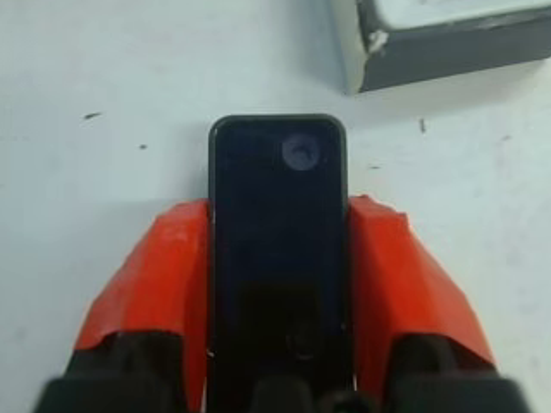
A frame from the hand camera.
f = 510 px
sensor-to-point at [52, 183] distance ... 5 in
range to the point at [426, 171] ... 5 in
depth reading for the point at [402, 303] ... 3 in
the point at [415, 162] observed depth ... 5 in
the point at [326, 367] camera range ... 4 in
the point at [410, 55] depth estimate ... 4 in
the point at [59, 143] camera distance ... 5 in
